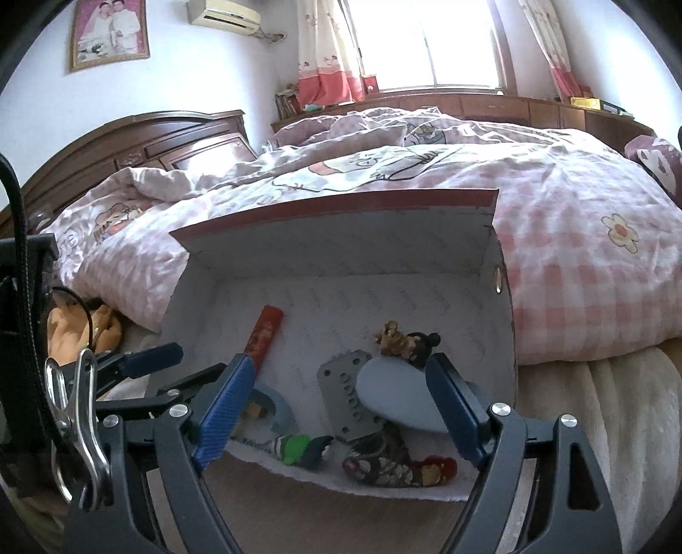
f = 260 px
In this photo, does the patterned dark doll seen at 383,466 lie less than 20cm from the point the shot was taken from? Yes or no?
yes
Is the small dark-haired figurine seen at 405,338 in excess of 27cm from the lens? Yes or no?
no
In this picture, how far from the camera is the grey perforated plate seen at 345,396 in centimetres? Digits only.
17.3
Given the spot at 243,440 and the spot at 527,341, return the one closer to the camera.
spot at 527,341
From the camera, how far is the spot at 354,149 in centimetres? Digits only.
43.8
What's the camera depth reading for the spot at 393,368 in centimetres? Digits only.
16.2
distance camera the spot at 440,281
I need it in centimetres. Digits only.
20.2
